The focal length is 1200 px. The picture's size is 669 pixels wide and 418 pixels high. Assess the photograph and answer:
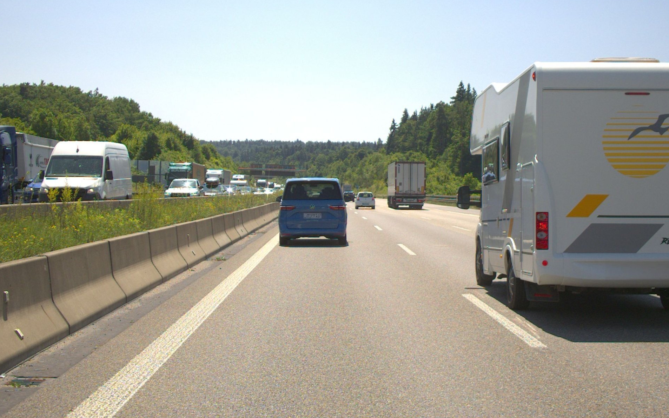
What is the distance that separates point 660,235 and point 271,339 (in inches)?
159

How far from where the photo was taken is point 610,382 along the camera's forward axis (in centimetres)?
950

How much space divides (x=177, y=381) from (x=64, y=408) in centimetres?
132

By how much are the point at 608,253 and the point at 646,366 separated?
1.97 m

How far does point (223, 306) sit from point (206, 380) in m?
5.87

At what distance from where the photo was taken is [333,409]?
8218 mm

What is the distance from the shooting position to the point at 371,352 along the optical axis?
11.1 meters

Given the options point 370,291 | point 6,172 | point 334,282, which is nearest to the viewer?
point 370,291

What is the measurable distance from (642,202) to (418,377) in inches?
145

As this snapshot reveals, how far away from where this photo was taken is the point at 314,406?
8301 mm

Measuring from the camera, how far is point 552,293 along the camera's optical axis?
13.1 meters

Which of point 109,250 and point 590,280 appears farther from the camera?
point 109,250

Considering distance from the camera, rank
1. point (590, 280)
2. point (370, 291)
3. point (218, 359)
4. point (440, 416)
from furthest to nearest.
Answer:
point (370, 291), point (590, 280), point (218, 359), point (440, 416)

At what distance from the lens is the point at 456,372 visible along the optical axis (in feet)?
32.5

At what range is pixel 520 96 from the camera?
50.5 ft

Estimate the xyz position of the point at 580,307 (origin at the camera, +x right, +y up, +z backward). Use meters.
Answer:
(2.64, -1.05, -12.94)

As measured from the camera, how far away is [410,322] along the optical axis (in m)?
13.7

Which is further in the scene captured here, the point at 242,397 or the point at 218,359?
the point at 218,359

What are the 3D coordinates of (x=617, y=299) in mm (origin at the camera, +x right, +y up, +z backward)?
(3132, -991, -13318)

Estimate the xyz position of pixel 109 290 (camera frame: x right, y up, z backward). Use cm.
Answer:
(-276, -100, -1477)

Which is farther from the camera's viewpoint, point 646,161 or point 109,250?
point 109,250

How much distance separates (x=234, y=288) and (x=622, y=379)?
9139 mm

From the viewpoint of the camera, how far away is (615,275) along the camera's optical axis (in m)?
11.9
